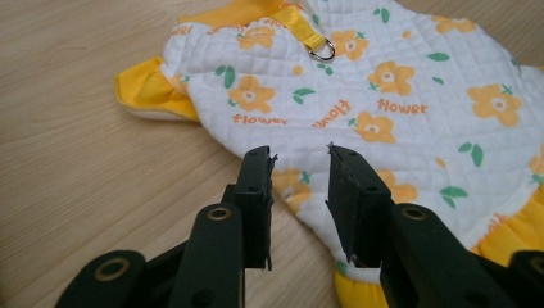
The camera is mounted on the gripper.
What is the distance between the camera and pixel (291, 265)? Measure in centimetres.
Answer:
13.7 centimetres
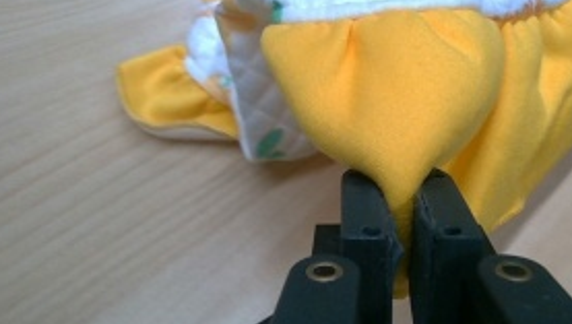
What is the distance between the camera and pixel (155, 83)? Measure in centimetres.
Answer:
21.5 centimetres
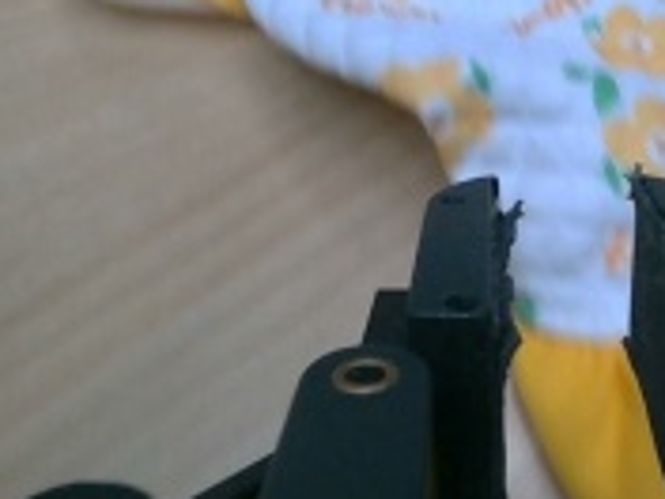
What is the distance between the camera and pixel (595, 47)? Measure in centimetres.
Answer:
19.5 centimetres
